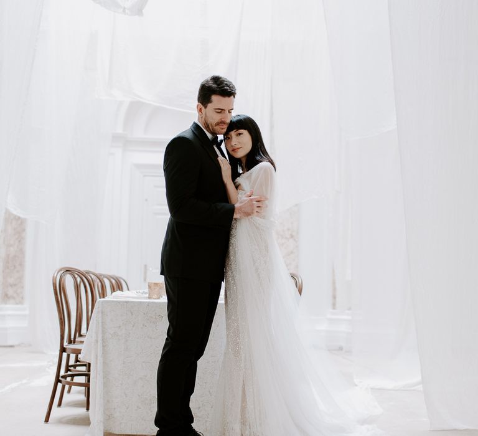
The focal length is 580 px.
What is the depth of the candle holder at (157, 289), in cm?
313.1
